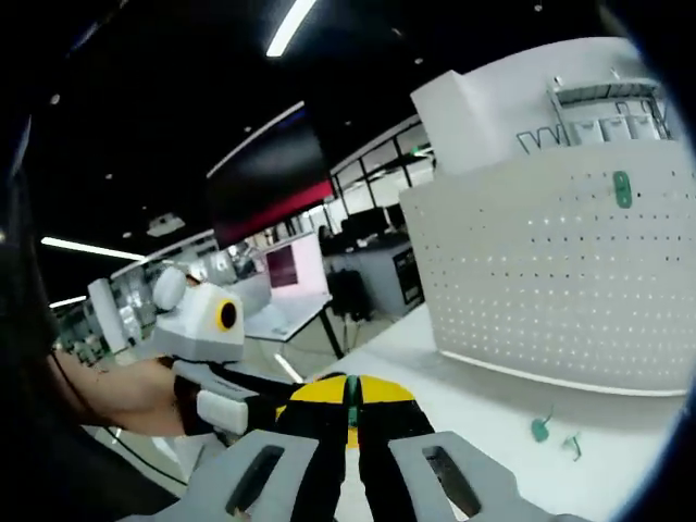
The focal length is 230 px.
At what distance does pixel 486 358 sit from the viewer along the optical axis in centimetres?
37.8

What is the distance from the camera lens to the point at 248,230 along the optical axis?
777 millimetres

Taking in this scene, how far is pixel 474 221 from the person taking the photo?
31.7cm

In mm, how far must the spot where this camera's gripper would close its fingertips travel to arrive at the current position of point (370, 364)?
453

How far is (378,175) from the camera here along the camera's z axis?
4314 millimetres

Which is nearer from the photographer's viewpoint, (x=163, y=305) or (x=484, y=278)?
(x=163, y=305)

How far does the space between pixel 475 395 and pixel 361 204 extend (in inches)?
197.63

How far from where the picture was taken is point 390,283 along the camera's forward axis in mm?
2536

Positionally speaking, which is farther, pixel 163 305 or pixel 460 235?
pixel 460 235

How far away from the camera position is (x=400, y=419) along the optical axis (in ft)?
0.22

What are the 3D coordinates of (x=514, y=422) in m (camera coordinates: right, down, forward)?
(0.251, 0.237, 0.229)

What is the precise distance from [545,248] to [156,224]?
567.8cm

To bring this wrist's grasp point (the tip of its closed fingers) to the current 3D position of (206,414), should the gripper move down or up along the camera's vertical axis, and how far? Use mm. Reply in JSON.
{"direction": "down", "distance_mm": 37}

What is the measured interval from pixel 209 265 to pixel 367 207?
3910 millimetres

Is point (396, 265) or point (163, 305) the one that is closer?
point (163, 305)

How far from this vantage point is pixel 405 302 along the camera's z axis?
8.361 feet

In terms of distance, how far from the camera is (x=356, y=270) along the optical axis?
2.80 meters

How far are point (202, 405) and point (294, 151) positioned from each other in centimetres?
68.3

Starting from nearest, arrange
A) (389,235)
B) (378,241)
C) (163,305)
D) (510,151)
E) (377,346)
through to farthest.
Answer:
(163,305), (377,346), (510,151), (378,241), (389,235)

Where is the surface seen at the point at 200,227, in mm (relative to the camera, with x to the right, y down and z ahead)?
(-3566, -977, 4523)

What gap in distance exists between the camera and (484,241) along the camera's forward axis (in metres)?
0.32

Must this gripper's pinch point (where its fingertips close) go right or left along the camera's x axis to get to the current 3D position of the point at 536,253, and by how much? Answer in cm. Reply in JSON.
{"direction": "right", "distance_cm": 24.6}

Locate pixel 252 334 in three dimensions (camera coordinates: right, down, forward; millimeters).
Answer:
(-333, 219, 702)

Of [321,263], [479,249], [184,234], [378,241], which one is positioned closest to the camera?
[479,249]

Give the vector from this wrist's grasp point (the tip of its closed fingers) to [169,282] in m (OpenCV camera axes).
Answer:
(-0.155, -0.045, 0.012)

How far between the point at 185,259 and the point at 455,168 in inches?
223.37

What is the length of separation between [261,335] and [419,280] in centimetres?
232.9
